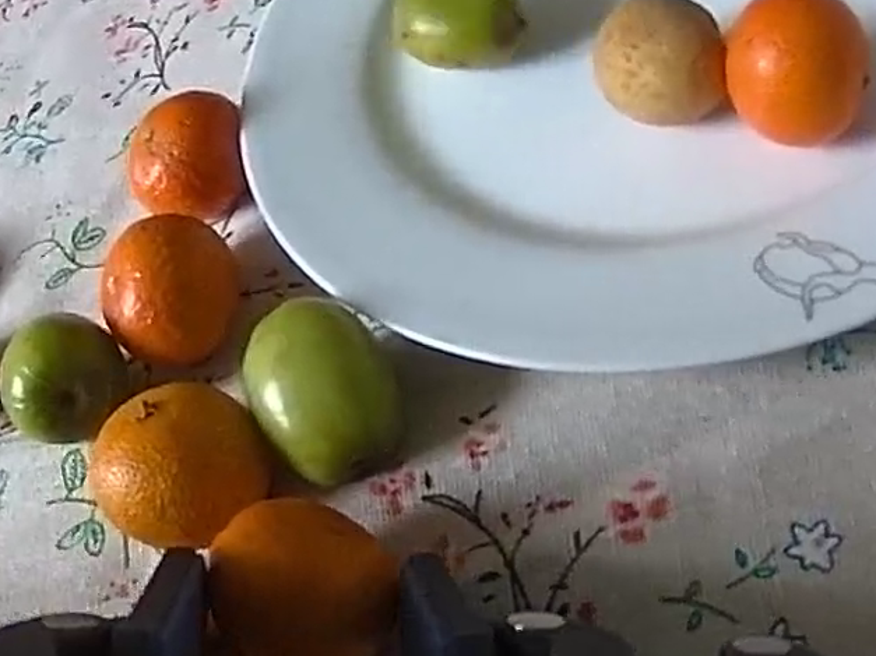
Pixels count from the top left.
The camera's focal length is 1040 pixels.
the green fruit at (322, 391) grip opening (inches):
1
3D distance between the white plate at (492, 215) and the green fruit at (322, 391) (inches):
2
